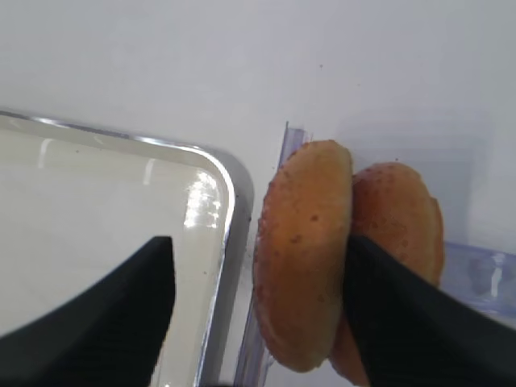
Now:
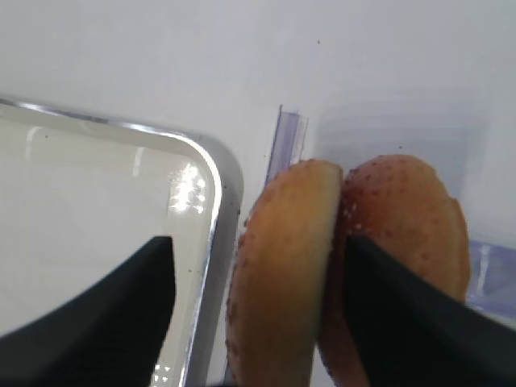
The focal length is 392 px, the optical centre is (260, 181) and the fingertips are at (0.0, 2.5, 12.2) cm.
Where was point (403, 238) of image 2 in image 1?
[387, 228]
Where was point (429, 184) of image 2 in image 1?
[412, 185]
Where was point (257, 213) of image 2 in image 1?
[272, 198]
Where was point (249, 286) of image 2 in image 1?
[271, 268]
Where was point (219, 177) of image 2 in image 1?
[232, 186]
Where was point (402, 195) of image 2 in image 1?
[388, 194]
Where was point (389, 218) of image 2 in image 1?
[376, 213]
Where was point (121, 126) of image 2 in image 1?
[135, 140]
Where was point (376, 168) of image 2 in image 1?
[369, 173]
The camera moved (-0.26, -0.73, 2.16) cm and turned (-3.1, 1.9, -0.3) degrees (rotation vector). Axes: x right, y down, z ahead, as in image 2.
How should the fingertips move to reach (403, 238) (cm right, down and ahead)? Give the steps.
Match in image 1: (387, 228)
Lens distortion: small
Corrected for the turn = (387, 228) rotated by (3.1, -1.9, 0.3) degrees = (372, 207)
Shift in x = 372 − 403 = -31 px
Pixels from centre = 372 − 260 = 112 px
Depth = (focal length × move right − pixels from centre × move ahead) ÷ shift = (392 × (-0.26) − 112 × 2.16) ÷ (-31) = (-101.92 − 241.92) ÷ (-31) = -343.84 ÷ (-31) = 11.1 cm
Right of the camera = (x − centre x) × depth ÷ focal length = (403 − 260) × 11.1 ÷ 392 = 4.0 cm
Down from the camera = (y − centre y) × depth ÷ focal length = (238 − 181) × 11.1 ÷ 392 = 1.6 cm
Offset = (right, down, depth) − fingertips = (4.0, 1.6, 11.1) − (0.0, 2.5, 12.2) = (4.0, -0.9, -1.1) cm
Between the fingers? maybe
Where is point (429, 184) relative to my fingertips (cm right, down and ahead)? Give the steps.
Match in image 1: (412, 185)
Lens distortion: small
Corrected for the turn = (412, 185) rotated by (3.1, -1.9, 0.3) degrees = (397, 165)
Shift in x = 397 − 429 = -32 px
Pixels from centre = 397 − 260 = 137 px
Depth = (focal length × move right − pixels from centre × move ahead) ÷ shift = (392 × (-0.26) − 137 × 2.16) ÷ (-32) = (-101.92 − 295.92) ÷ (-32) = -397.84 ÷ (-32) = 12.4 cm
Right of the camera = (x − centre x) × depth ÷ focal length = (429 − 260) × 12.4 ÷ 392 = 5.3 cm
Down from the camera = (y − centre y) × depth ÷ focal length = (184 − 181) × 12.4 ÷ 392 = 0.1 cm
Offset = (right, down, depth) − fingertips = (5.3, 0.1, 12.4) − (0.0, 2.5, 12.2) = (5.3, -2.4, 0.2) cm
Between the fingers? no
